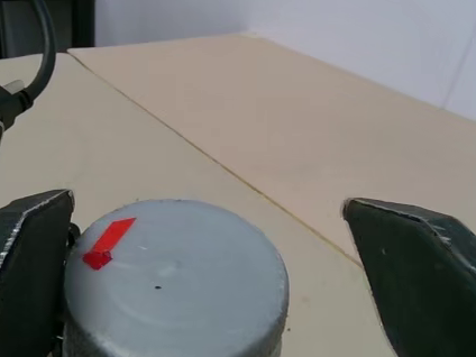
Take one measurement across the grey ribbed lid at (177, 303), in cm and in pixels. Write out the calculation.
Actual span ~ 4.3 cm
Opposite edges: (64, 285), (285, 322)
Span in the image = sqrt((285 - 64)**2 + (322 - 285)**2) = 224 px
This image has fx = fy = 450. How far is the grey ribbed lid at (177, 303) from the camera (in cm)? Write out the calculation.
Depth = focal length * actual span / span in the image = 450 * 4.3 / 224 = 8.6 cm
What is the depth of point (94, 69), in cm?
61.8
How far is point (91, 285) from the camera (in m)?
0.086
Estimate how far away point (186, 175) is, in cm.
40.7
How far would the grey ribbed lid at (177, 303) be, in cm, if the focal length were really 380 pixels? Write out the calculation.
Depth = focal length * actual span / span in the image = 380 * 4.3 / 224 = 7.3 cm
